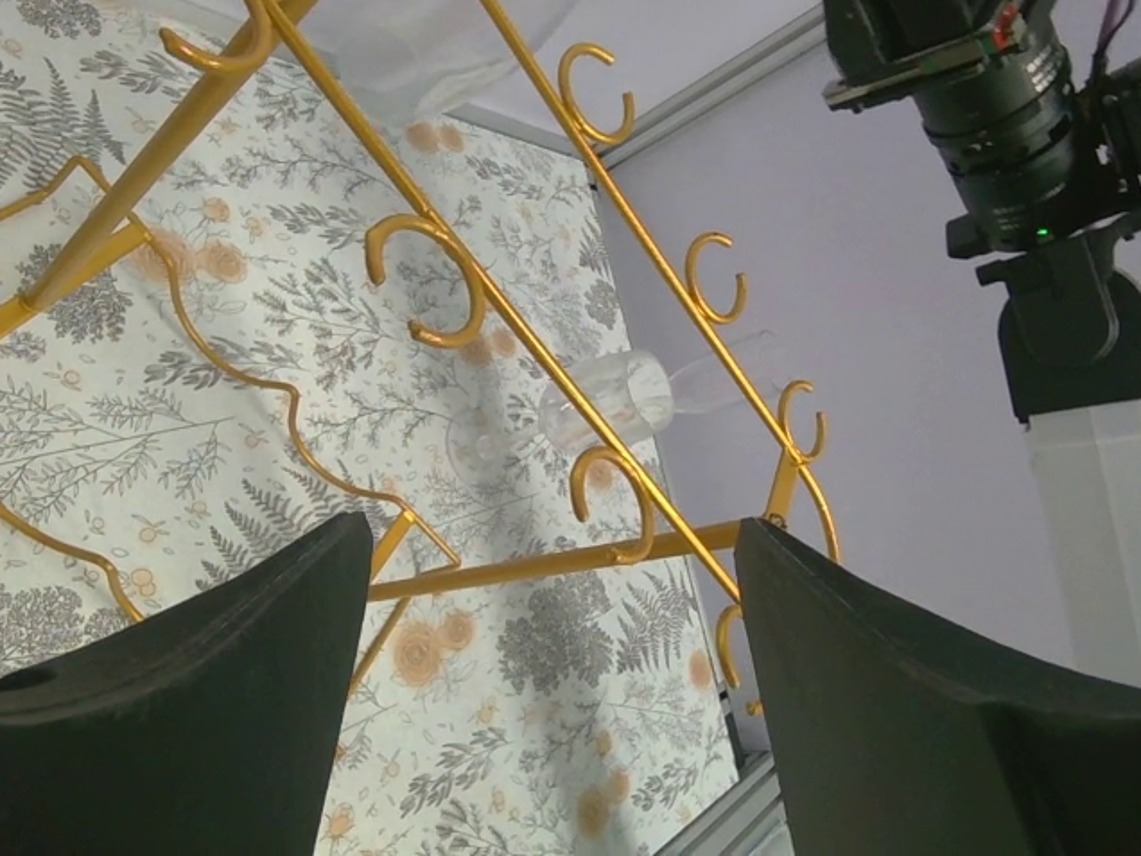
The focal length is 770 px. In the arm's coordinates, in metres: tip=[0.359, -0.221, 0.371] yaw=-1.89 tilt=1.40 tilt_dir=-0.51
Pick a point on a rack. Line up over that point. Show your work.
Rack: at (196, 110)
Where the gripper would land: (8, 683)
Error right in the picture ≈ -0.054 m (measured in the arm's xy plane; from this camera angle, the point appears right of the landing spot)
Error up in the picture ≈ 0.151 m
Picture right, in the arm's axes = (cos(yaw), sin(yaw)) = (cos(-1.89), sin(-1.89)) = (-0.314, -0.949)
Picture up, in the arm's axes = (-sin(yaw), cos(yaw)) = (0.949, -0.314)
Move = error right × picture right + error up × picture up = -0.054 × (-0.314, -0.949) + 0.151 × (0.949, -0.314) = (0.160, 0.004) m
Goal = tip + move = (0.359, -0.221) + (0.160, 0.004) = (0.519, -0.217) m
Length of the move = √(0.160² + 0.004²) = 0.160 m
Lined up to begin with (within 0.02 m)? 0.160 ≥ 0.02, so no
